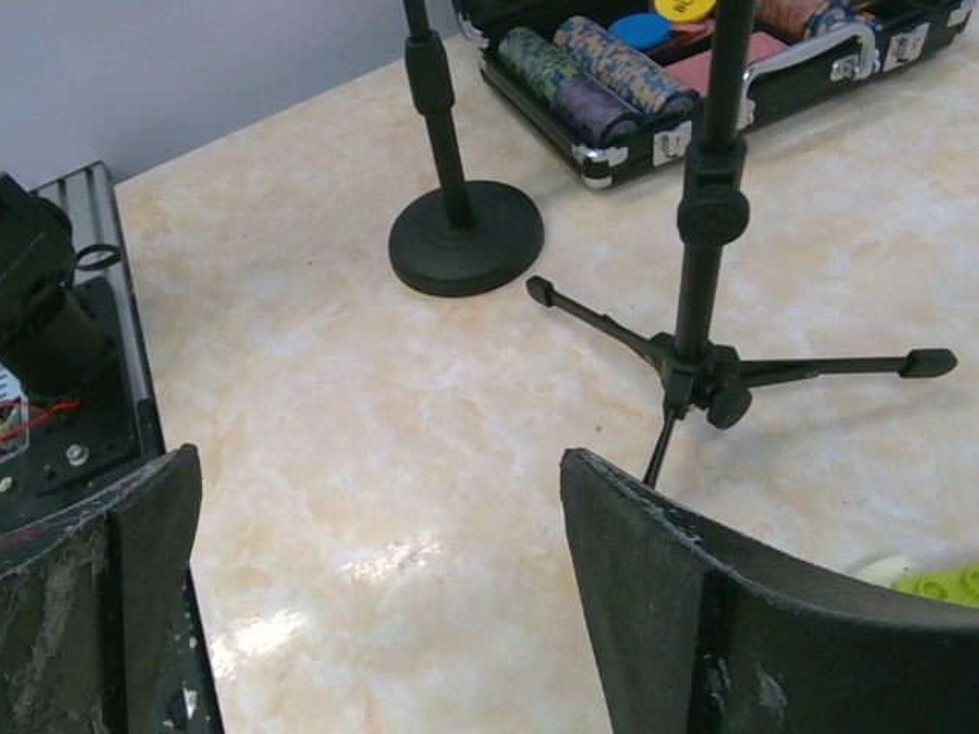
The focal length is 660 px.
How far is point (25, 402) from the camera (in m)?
0.47
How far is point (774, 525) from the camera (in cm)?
30.3
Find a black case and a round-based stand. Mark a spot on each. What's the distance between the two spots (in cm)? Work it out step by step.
Black case: at (832, 61), depth ≈ 44.6 cm
Round-based stand: at (453, 263), depth ≈ 44.2 cm
Difference across the image ≈ 29.5 cm
Depth difference = 44.6 − 44.2 = 0.4 cm
Straight-line distance = √(difference across the image² + depth difference²) = √(29.5² + 0.4²) = 29.5 cm
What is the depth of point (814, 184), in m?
0.43
